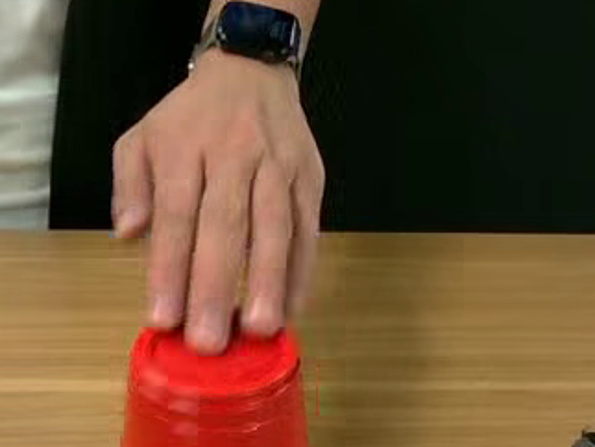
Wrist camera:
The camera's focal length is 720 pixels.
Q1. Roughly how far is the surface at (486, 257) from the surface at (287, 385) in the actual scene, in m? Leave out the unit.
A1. 0.407

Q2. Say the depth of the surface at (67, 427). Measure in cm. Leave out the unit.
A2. 38.4

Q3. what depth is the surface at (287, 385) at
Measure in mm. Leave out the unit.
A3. 249

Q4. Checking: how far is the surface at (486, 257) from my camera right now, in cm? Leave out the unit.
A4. 62.3

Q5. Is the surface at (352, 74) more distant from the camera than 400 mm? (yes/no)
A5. yes

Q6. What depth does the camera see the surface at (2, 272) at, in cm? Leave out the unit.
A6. 54.7

